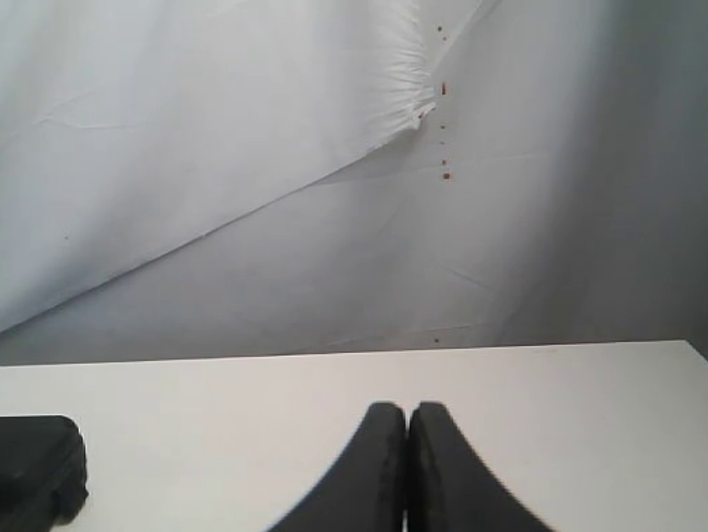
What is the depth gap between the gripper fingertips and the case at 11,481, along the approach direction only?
Around 26.1 cm forward.
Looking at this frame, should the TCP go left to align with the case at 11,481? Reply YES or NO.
YES
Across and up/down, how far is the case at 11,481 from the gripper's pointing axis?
Move 24.2 cm left and 18.4 cm down.
